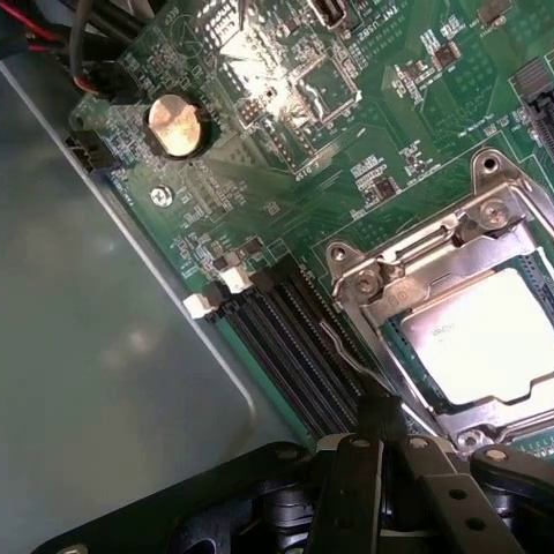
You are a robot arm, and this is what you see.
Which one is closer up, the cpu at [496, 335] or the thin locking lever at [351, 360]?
cpu
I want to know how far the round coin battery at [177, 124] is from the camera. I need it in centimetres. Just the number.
15
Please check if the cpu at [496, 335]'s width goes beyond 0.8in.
yes
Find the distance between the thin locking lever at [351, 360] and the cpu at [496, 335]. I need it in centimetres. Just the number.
5
